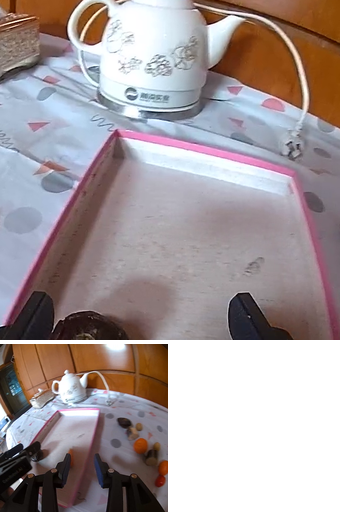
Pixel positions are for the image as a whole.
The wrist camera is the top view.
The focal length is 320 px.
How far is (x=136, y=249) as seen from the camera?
0.730 ft

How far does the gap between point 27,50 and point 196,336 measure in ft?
1.698

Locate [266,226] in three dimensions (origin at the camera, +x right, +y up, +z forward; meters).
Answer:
(0.087, -0.049, 0.271)

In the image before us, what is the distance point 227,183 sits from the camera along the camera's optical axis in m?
0.313

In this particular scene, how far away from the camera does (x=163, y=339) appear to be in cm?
16.8

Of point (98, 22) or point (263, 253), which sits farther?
point (98, 22)

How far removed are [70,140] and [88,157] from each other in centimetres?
3.8

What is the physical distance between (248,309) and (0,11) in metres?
0.553

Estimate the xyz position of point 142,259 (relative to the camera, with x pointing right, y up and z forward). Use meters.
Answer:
(-0.019, -0.063, 0.216)

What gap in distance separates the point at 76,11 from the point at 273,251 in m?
0.379

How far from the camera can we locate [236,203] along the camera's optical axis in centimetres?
29.0

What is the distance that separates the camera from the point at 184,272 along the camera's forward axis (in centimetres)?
21.3

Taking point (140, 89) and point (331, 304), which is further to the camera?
point (140, 89)

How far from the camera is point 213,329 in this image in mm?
179

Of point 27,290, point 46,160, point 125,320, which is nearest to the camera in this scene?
point 27,290

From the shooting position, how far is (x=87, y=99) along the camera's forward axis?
428 millimetres

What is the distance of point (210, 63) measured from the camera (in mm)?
416

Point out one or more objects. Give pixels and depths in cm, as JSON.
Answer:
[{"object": "shallow pink-rimmed rectangular tray", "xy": [272, 230], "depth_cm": 26.8}, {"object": "white ceramic electric kettle", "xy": [153, 57], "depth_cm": 36.5}]
